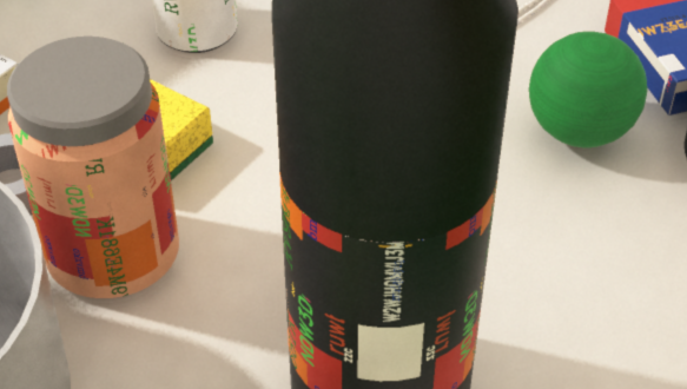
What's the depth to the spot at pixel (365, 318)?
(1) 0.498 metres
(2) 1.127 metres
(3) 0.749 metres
1
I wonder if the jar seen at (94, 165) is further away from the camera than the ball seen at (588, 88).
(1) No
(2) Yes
1
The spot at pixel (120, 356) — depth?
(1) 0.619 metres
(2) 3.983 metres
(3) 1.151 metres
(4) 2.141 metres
1
